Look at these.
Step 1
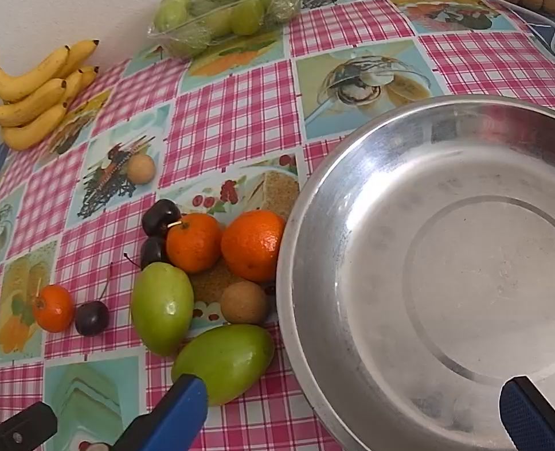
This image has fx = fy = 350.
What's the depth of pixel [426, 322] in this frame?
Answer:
Looks like 6.5 inches.
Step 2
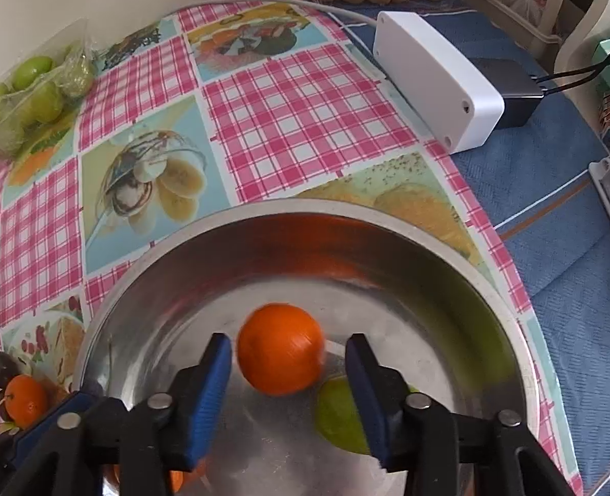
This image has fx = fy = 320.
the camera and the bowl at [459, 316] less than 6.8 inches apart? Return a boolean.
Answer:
true
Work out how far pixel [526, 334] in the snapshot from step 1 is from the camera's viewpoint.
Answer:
Roughly 5.6 inches.
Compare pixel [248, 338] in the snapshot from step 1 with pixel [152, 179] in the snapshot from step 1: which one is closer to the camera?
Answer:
Should be pixel [248, 338] in the snapshot from step 1.
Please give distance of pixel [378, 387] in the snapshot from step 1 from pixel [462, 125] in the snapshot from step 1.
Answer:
Somewhere around 6.6 inches.
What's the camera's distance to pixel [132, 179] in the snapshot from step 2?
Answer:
8.0 inches or so.
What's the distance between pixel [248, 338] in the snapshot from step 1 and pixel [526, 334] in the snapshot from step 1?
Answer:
About 5.7 inches, straight-line.
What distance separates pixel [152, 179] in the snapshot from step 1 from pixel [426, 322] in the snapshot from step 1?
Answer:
It's about 9.6 inches.
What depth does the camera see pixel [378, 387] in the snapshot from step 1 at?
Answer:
Estimated at 6.1 inches.
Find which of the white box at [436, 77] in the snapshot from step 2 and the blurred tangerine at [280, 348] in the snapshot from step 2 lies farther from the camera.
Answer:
It would be the white box.
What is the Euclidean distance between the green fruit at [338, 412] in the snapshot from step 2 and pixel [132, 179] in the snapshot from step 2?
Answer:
Around 8.0 inches.
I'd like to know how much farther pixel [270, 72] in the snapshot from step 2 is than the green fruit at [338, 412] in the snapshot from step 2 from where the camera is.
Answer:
I'd say 4.3 inches.
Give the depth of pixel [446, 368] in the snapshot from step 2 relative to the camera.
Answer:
Roughly 5.6 inches.
